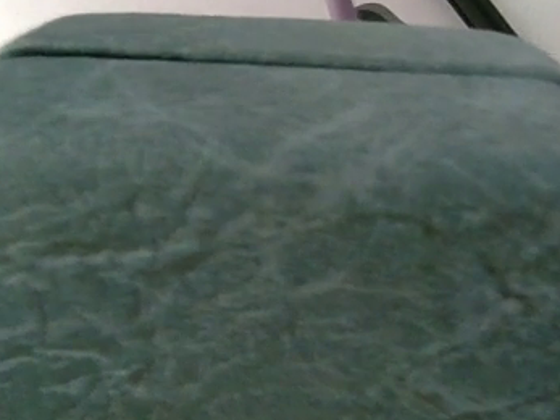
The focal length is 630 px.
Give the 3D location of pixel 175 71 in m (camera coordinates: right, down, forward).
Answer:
(-0.010, -0.013, 0.060)

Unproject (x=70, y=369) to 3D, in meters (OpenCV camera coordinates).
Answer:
(-0.021, 0.016, 0.063)

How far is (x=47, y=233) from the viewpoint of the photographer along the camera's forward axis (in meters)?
0.054

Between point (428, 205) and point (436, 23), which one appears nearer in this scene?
point (428, 205)

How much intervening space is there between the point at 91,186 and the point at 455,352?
36 millimetres

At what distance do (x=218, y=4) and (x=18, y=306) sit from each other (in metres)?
0.734

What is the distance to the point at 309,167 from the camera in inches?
2.06

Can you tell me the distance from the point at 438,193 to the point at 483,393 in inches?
0.89

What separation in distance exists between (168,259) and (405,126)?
0.024 meters

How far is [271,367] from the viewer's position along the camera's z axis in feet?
0.205

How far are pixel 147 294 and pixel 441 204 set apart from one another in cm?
2.7

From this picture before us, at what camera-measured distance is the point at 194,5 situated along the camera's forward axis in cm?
74.1

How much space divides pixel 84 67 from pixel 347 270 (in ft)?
0.104

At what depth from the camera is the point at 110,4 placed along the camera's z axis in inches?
28.60

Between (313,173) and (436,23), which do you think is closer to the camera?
(313,173)

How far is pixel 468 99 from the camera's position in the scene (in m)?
0.059

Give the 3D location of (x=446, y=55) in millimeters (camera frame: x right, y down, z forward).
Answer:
(16, -15, 63)

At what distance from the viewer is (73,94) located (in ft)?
0.184

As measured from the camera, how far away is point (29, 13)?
28.06 inches

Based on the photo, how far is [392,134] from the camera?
2.14 inches
